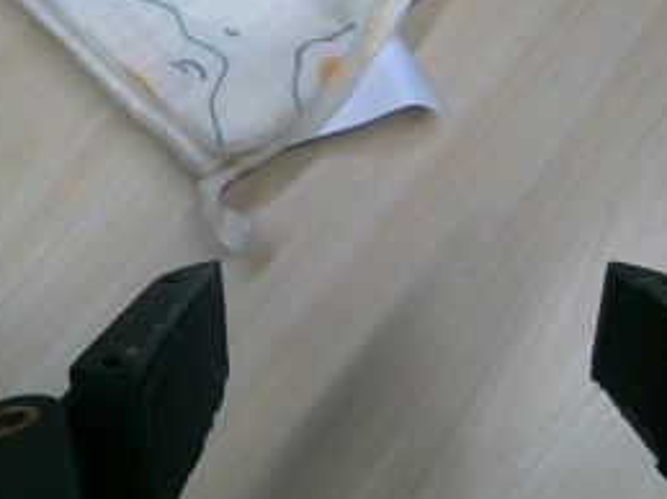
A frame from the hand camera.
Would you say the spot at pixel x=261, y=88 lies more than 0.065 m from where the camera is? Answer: yes
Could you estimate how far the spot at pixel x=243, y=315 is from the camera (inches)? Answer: 6.5 in
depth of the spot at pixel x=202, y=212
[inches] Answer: 6.8 in
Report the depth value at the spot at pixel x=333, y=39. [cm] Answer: 16.4 cm
